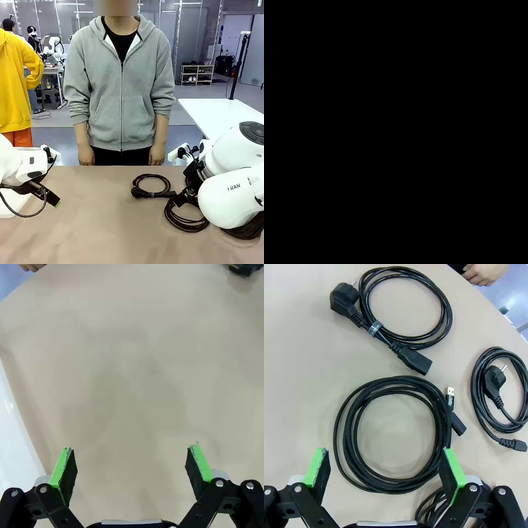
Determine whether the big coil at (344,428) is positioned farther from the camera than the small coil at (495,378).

No

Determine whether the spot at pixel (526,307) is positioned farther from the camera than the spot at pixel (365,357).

Yes

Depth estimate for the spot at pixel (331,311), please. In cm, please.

25.9 centimeters.

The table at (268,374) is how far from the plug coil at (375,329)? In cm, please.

Just about 15.6 centimeters.

